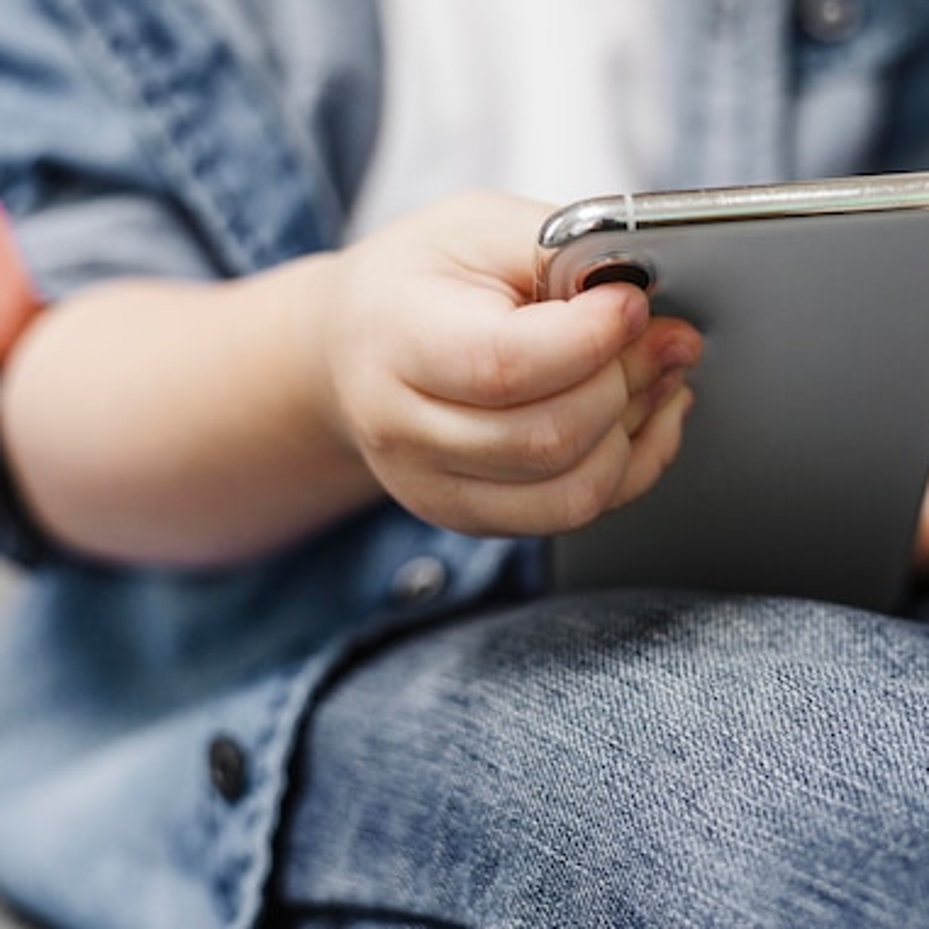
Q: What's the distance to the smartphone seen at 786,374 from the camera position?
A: Depth: 0.369 metres.
